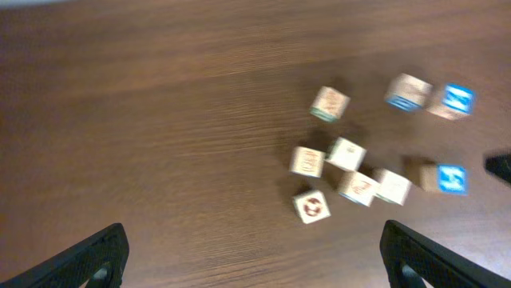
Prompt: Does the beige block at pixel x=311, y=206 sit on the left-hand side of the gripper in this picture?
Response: No.

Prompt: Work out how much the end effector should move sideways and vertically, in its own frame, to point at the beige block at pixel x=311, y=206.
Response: In gripper coordinates, pointing the fingers straight at the beige block at pixel x=311, y=206 calls for a shift of 6.4 cm right and 12.2 cm down.

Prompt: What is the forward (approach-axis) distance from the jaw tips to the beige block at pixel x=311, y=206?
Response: The axial distance from the jaws to the beige block at pixel x=311, y=206 is 16.5 cm.

